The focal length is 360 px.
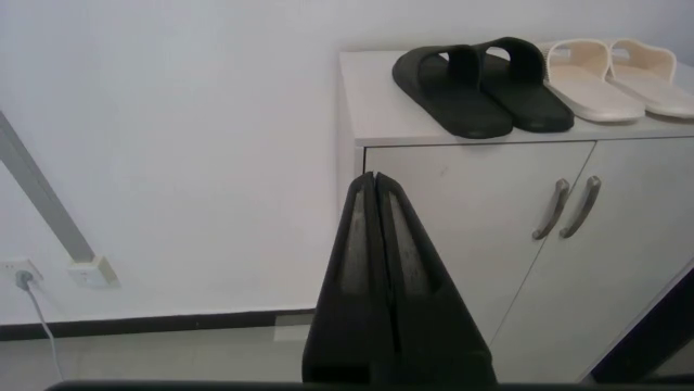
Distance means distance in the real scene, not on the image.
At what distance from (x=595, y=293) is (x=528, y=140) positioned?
332 mm

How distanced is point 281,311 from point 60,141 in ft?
1.913

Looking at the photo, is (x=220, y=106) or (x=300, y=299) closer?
(x=220, y=106)

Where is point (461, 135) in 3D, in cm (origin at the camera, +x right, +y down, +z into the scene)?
(10.3, -5.9, 31.4)

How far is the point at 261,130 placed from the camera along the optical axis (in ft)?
1.936

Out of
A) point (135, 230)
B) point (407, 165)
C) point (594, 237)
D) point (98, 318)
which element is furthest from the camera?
point (98, 318)

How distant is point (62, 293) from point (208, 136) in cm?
55.8

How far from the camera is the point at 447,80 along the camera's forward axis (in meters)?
0.384

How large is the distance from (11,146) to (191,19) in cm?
36.4

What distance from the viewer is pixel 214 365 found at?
0.847 m

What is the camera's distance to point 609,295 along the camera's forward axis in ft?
1.715

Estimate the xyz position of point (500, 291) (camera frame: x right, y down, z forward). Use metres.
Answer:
(0.220, 0.128, 0.496)

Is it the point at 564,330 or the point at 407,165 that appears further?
the point at 564,330

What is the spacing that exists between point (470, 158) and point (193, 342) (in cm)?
84.2

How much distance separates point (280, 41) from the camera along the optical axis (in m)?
0.510

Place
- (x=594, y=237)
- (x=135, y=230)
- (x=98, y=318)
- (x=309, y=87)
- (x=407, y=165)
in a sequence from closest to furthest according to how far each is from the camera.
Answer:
(x=407, y=165) → (x=594, y=237) → (x=309, y=87) → (x=135, y=230) → (x=98, y=318)

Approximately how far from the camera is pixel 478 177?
0.355 m

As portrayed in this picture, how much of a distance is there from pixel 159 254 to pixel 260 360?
35.5 centimetres

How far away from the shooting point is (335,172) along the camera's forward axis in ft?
2.137

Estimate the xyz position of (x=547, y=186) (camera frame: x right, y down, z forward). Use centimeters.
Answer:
(21.7, -1.6, 37.5)

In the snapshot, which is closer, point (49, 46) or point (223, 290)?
point (49, 46)

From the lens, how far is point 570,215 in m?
0.405

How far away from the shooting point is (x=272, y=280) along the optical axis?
82.7 centimetres
